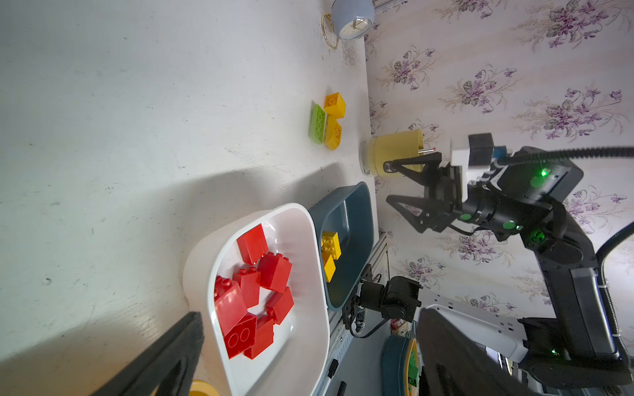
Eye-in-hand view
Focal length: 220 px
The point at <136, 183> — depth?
0.192 meters.
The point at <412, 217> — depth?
0.378 meters.
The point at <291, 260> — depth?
0.337 meters.
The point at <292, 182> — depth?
0.375 meters.
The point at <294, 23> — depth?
0.388 meters.
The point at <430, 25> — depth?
0.673 meters.
